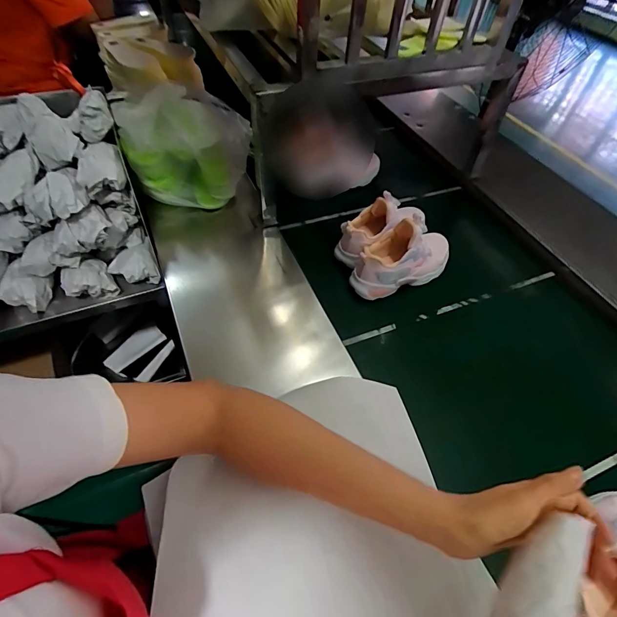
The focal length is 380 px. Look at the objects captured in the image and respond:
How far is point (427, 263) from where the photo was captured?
0.715 metres

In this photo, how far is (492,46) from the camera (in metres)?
0.692

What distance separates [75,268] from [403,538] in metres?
0.655

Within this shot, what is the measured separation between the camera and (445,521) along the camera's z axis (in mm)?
301

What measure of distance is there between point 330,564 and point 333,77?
672 millimetres

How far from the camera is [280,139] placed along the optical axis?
79.1 cm

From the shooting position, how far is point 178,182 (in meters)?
0.774

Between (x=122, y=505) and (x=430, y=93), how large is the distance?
1248 mm

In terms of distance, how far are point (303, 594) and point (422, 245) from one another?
555mm

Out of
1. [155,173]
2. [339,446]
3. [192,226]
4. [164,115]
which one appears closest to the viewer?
[339,446]

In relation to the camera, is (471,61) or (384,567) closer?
(384,567)

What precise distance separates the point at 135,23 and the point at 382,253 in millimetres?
1132

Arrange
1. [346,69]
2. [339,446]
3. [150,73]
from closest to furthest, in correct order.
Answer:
1. [339,446]
2. [346,69]
3. [150,73]

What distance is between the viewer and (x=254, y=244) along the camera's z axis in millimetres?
1108

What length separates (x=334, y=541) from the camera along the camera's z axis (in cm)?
36.7

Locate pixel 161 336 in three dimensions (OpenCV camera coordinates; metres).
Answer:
(-0.394, 0.074, 1.018)

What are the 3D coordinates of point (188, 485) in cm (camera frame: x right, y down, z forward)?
(-12.6, 18.7, 40.0)

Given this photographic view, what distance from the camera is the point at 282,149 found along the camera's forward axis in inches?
32.30

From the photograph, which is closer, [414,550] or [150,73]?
[414,550]

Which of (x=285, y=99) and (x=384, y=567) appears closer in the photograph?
(x=384, y=567)

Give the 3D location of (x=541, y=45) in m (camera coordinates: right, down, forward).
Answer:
(0.790, -0.893, 1.293)

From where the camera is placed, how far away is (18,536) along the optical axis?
0.232 m

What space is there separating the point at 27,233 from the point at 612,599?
94.2cm
